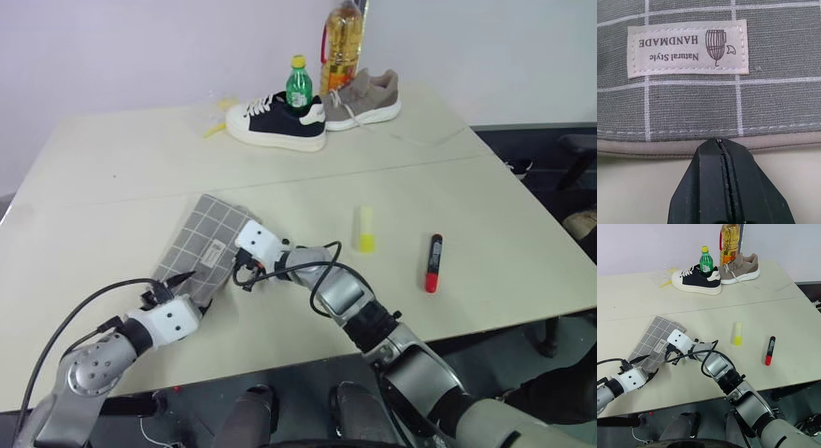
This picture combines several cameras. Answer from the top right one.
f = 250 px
To pick up the white label at (687,48), how wide is it across? A rough figure will do. 22 mm
What's the real length of the white label at (687,48), longest dimension? A rough figure will do. 52 mm
